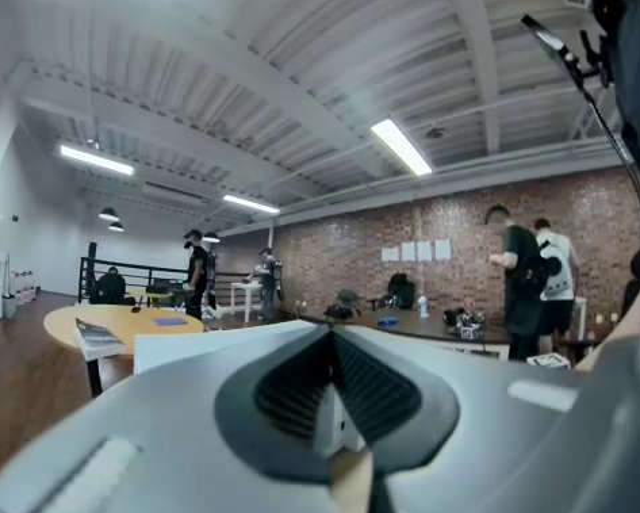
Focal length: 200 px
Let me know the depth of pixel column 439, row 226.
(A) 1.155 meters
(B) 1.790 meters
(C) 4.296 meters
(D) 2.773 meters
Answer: D
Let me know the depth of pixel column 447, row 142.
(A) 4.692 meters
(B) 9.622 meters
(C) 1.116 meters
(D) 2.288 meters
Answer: D
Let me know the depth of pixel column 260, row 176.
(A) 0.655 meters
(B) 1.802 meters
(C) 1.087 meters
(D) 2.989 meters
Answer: D
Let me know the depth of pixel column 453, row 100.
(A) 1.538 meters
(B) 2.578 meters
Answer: A
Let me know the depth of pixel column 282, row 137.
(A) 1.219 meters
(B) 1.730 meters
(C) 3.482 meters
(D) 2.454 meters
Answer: D
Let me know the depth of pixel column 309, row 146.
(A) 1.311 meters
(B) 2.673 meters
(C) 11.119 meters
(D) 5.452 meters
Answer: B
